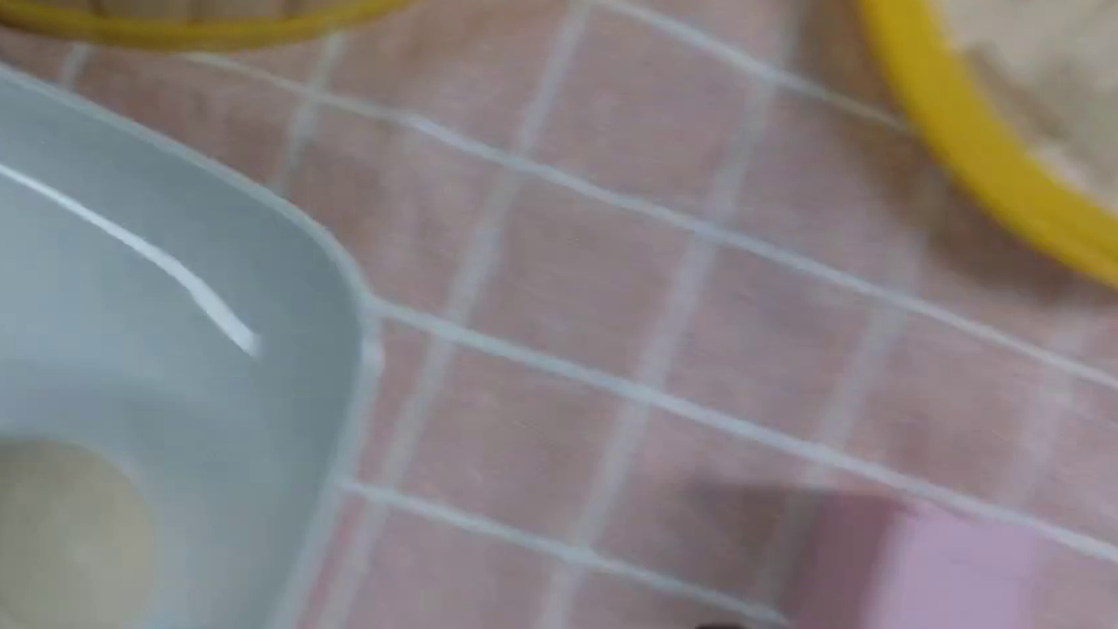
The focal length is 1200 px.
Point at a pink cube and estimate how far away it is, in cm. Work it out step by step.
Pixel: (910, 588)
Edges: (803, 561), (1025, 604)
Span in pixels = sqrt((1025 - 803)^2 + (604 - 561)^2) = 226 px
Real span: about 4.5 cm
Depth = focal length * real span / span in pixels = 1200 * 4.5 / 226 = 23.9 cm
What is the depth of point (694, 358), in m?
0.260
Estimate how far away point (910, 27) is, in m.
0.253
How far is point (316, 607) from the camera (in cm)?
25.2
